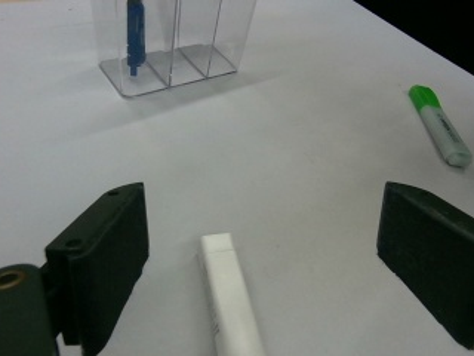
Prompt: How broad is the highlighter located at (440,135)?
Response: 1.0 inches

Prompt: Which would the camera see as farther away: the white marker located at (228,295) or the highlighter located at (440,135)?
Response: The highlighter

